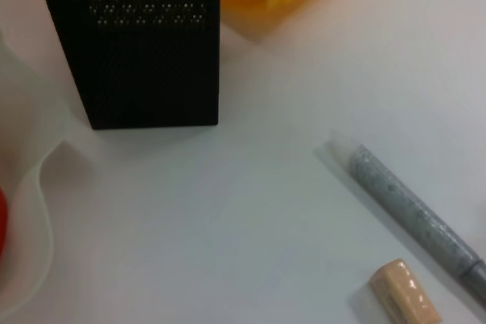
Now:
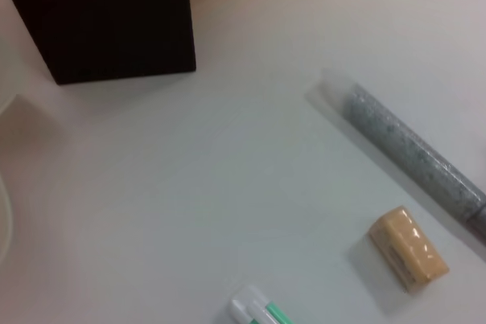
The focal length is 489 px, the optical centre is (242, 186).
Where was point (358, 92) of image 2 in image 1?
[363, 152]
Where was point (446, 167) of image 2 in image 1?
[441, 227]
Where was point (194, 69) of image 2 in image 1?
[216, 123]
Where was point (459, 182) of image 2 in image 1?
[453, 241]
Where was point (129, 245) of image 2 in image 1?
[148, 279]
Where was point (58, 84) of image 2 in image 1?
[93, 128]
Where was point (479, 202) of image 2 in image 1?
[471, 260]
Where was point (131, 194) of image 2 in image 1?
[153, 232]
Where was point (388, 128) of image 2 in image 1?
[389, 187]
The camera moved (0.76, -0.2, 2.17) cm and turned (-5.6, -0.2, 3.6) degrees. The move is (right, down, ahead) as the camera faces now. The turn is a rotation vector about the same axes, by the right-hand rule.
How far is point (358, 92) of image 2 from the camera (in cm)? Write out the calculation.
Same point in image 1: (363, 152)
Lens distortion: small
With the camera's turn undone = (363, 152) rotated by (5.6, 0.2, -3.6) degrees = (362, 96)
Parallax in x = 362 − 358 = 4 px, too small to triangulate
Depth ≈ 23.7 cm
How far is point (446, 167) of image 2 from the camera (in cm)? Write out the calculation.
Same point in image 1: (441, 227)
Lens distortion: small
With the camera's turn undone = (441, 227) rotated by (5.6, 0.2, -3.6) degrees = (443, 167)
Parallax in x = 443 − 446 = -3 px, too small to triangulate
Depth ≈ 21.8 cm
